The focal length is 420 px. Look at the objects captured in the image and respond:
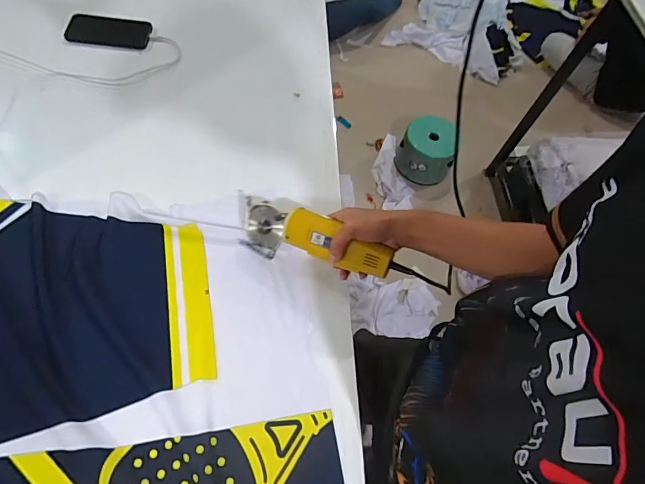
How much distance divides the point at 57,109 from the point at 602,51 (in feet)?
7.14

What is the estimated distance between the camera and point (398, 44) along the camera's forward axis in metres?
2.06

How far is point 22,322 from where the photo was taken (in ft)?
2.00

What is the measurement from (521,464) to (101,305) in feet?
1.96

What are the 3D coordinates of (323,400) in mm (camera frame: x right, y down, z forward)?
(2, 226, 598)

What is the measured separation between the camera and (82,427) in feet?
1.78

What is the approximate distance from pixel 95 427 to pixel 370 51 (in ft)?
6.45

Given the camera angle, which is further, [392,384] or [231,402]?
[392,384]

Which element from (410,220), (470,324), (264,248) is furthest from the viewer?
(264,248)

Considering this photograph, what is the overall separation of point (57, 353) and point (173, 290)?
0.576 feet

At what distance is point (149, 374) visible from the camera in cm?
58.6

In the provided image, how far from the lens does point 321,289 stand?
674mm

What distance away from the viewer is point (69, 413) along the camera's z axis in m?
0.55

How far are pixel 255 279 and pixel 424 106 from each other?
5.413ft

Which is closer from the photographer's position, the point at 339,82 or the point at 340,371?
the point at 340,371

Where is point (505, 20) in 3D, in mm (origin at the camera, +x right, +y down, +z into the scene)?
(924, -1115, 2116)

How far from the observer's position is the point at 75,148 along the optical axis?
0.79 metres

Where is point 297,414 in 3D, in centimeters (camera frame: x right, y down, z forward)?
(-3.5, 24.1, 58.6)

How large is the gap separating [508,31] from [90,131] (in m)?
2.05

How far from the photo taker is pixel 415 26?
2.11m

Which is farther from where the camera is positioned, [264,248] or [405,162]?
[405,162]

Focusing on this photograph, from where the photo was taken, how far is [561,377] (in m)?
0.27

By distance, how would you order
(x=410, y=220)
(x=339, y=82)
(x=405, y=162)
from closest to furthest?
(x=410, y=220)
(x=405, y=162)
(x=339, y=82)
